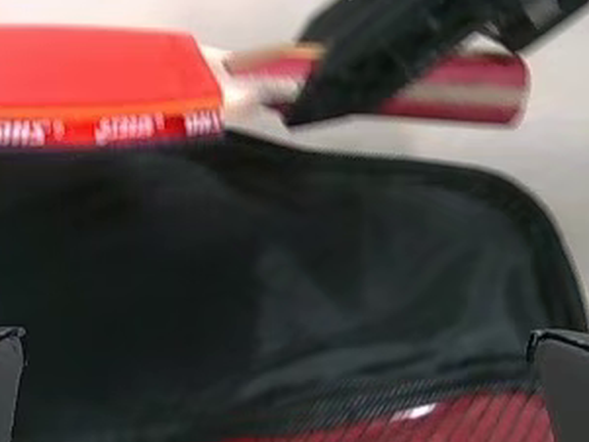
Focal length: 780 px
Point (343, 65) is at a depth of 247 millimetres.
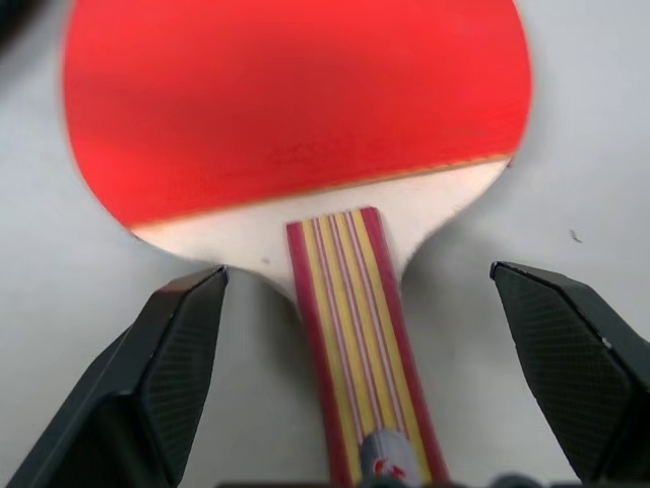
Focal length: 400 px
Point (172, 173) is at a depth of 113 millimetres.
